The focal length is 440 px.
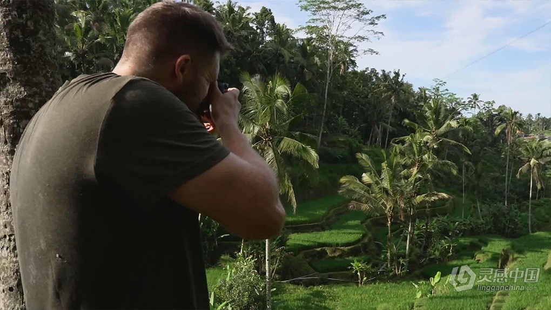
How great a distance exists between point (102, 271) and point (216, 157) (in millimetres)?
287

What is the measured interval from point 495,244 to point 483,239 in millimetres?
1668

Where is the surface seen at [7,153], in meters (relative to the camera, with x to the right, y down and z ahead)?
(-0.94, -0.01, 1.55)

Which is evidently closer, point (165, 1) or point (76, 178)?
point (76, 178)

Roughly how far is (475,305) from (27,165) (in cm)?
1364

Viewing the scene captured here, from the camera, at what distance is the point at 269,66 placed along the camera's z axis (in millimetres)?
27688

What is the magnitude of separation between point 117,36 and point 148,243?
2250 cm

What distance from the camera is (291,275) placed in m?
16.7

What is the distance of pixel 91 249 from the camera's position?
777 millimetres

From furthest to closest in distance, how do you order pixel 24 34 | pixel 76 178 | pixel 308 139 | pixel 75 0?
pixel 75 0 > pixel 308 139 > pixel 24 34 > pixel 76 178

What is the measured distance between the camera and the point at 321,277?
17.1m

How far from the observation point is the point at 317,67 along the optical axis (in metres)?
29.6

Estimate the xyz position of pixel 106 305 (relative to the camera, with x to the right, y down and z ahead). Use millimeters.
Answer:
(-299, 268, 788)

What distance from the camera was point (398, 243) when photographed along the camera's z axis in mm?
20328

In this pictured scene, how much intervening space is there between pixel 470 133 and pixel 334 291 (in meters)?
19.0

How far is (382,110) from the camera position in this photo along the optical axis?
35.6m

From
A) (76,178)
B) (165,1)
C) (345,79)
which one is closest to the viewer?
(76,178)

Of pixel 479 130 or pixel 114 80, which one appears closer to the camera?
pixel 114 80

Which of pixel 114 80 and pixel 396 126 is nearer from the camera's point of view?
pixel 114 80

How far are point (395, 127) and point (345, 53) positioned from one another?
403 inches

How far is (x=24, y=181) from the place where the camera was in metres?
0.83

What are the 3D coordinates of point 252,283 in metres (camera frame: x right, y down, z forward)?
(-0.64, 3.48, 12.05)

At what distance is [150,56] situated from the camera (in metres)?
0.88
